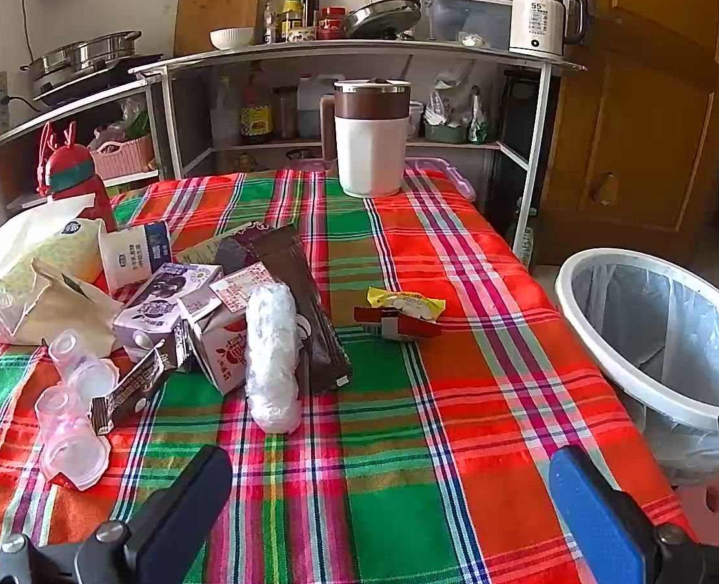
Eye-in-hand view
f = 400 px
The actual distance between pixel [291, 521] and the bin at [669, 337] is close to 16.8 inches.
Depth comparison of the bin at [669, 337] and the yellow wrapper at [423, 304]: the farther is the bin.
The camera is separated from pixel [330, 135] by 19.0 inches.
The plaid table at [395, 472] has a depth from the camera of 6.6 inches.
Comparing how far pixel [168, 251] and pixel [291, 521] are from the camera, the nearer is pixel [291, 521].
Comparing pixel [470, 561] with pixel [474, 222], the nearer to the camera is pixel [470, 561].
